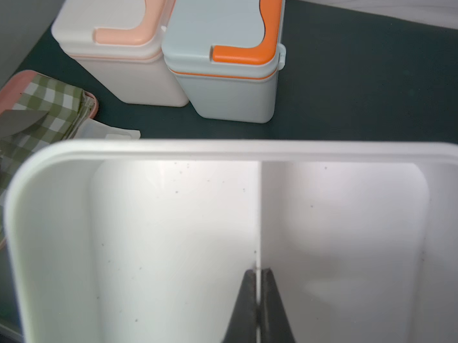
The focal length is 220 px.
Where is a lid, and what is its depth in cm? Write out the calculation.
Location: (107, 24)
Edge pixels: (58, 15), (168, 15)
Apparent size = 168 - 58 = 110 px
Actual size ≈ 15.9 cm
Distance = focal length * actual size / apparent size = 220 * 15.9 / 110 = 31.8 cm
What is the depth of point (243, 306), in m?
0.072
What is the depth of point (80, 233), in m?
0.095
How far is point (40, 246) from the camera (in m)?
0.081
